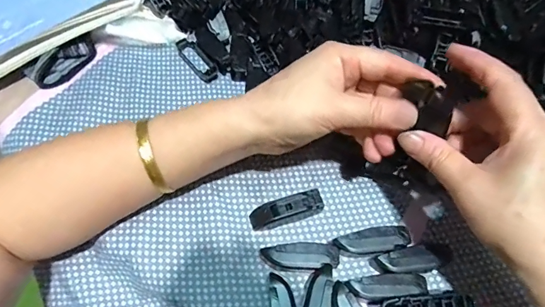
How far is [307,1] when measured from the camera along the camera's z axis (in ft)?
1.198

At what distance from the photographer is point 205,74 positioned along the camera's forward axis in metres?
0.371

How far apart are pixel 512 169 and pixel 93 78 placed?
0.340 meters

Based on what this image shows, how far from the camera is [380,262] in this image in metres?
0.287

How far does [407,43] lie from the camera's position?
0.341 m

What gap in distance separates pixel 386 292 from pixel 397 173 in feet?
0.327

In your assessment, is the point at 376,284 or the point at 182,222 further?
the point at 182,222

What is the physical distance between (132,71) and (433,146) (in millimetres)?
274

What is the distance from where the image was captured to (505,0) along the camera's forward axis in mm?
343

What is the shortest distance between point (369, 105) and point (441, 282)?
0.145m

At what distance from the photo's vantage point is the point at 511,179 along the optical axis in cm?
20.6

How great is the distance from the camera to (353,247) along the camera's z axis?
0.954 ft

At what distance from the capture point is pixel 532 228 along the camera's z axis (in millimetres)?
199

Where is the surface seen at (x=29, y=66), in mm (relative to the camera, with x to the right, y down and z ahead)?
(-218, -78, 359)

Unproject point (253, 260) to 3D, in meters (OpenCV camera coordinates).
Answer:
(-0.014, 0.079, 0.295)

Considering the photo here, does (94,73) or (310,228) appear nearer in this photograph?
(310,228)

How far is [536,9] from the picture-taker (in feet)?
1.120

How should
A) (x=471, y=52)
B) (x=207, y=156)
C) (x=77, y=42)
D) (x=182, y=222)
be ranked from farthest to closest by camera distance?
1. (x=77, y=42)
2. (x=182, y=222)
3. (x=207, y=156)
4. (x=471, y=52)

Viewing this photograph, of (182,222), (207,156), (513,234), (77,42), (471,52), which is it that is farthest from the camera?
(77,42)

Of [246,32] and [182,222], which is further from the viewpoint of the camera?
[246,32]

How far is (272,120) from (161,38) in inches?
7.73

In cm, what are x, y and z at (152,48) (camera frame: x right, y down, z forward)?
(-11.6, -10.1, 38.6)

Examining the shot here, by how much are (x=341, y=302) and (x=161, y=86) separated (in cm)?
24.4
